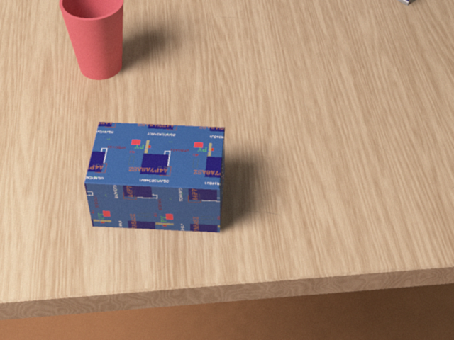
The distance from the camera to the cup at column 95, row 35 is 806 millimetres.
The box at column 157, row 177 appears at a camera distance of 682 millimetres.
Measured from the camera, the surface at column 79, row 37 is 812 millimetres away.
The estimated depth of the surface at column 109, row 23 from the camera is 801 millimetres.
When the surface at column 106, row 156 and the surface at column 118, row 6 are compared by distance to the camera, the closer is the surface at column 106, row 156.
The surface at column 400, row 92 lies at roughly 848 millimetres from the camera.
